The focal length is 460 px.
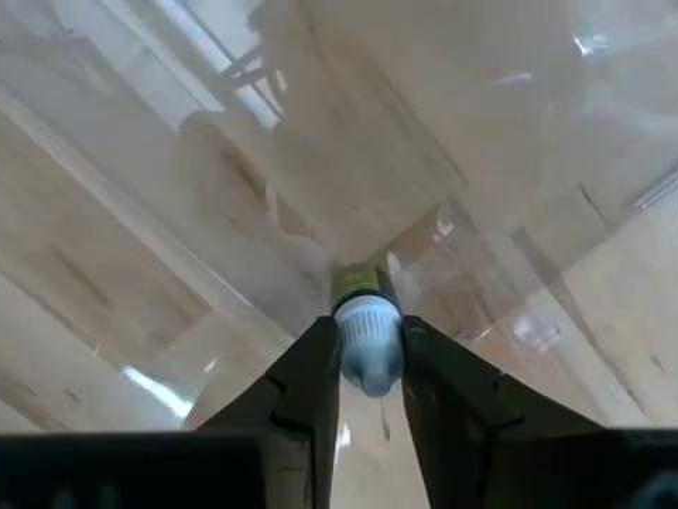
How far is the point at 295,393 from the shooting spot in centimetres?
6.8

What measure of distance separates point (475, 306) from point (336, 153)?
2.62 inches

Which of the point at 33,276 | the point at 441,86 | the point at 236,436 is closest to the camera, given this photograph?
the point at 236,436

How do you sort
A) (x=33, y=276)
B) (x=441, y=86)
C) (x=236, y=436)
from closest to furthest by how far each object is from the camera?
(x=236, y=436)
(x=441, y=86)
(x=33, y=276)

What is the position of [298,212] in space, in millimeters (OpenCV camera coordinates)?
(-12, -12, 138)

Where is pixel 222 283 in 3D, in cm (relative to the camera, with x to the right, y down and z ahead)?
(-3.8, 0.9, 14.7)

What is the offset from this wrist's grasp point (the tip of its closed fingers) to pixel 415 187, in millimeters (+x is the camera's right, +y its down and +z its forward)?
(14, -39, 26)

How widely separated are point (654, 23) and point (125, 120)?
143mm

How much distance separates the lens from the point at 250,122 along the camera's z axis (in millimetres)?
128

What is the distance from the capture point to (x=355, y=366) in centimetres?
10.1

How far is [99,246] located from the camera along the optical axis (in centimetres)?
14.2

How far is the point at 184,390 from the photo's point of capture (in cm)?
16.3

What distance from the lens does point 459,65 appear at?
0.122m

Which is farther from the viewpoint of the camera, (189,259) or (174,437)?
(189,259)

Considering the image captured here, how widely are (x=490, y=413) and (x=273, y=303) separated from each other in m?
0.097

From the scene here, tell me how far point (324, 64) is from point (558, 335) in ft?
0.374

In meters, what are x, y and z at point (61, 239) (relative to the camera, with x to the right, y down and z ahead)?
(-0.087, -0.005, 0.141)

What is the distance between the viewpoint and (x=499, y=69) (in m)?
0.123

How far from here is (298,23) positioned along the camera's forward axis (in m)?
0.118

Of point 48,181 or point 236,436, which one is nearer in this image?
point 236,436

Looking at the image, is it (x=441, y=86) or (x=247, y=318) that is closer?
(x=441, y=86)

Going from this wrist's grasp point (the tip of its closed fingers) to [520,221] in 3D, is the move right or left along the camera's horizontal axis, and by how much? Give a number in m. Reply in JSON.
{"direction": "right", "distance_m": 0.046}

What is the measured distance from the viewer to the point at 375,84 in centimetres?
12.4

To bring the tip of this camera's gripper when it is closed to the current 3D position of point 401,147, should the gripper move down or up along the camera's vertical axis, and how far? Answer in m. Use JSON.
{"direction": "up", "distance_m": 0.049}

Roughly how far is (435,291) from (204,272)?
0.074 metres

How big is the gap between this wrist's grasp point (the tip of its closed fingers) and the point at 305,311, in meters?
0.046

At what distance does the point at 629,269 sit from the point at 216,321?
133mm
